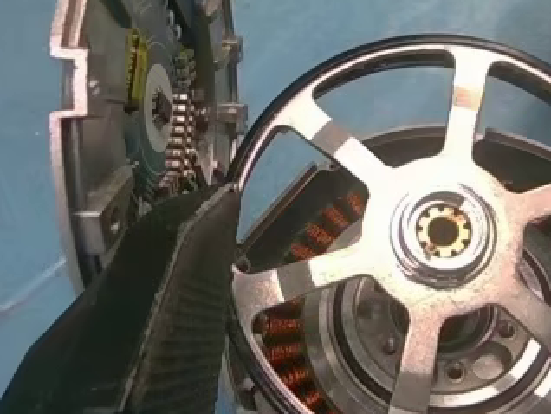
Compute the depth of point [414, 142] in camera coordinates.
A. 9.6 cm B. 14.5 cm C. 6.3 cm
B

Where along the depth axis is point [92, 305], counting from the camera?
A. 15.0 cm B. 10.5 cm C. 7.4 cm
C

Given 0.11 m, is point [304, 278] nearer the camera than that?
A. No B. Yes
A

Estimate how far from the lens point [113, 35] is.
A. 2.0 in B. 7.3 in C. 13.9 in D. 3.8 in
D

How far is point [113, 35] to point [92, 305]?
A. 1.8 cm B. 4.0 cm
B

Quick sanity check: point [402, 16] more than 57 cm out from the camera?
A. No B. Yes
A

